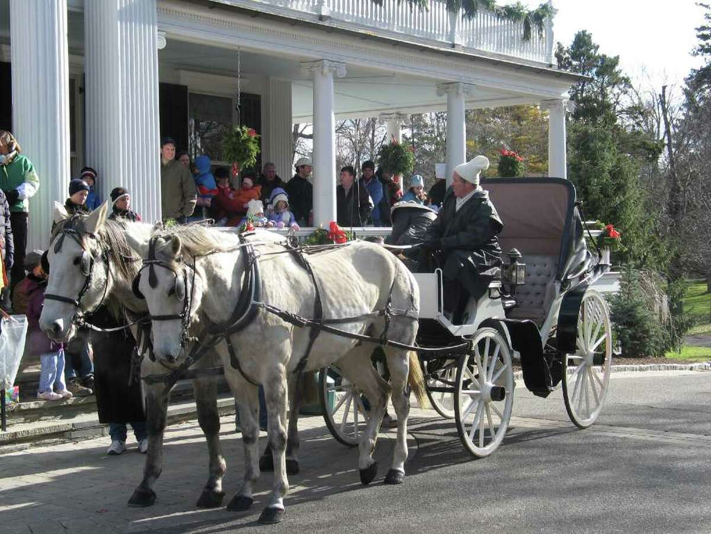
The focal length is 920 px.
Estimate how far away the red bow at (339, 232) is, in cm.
1333.6
